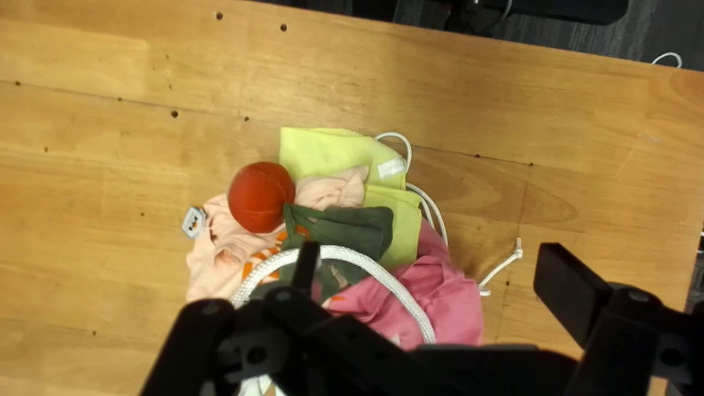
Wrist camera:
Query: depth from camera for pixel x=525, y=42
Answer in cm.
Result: roughly 141.4 centimeters
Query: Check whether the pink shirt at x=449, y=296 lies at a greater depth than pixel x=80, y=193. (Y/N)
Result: N
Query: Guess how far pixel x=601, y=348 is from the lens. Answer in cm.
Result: roughly 8.6 centimeters
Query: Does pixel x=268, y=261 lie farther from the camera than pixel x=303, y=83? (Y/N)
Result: N
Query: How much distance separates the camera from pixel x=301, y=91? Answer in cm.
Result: roughly 50.2 centimeters
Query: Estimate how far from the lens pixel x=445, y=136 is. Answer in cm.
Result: roughly 50.3 centimeters
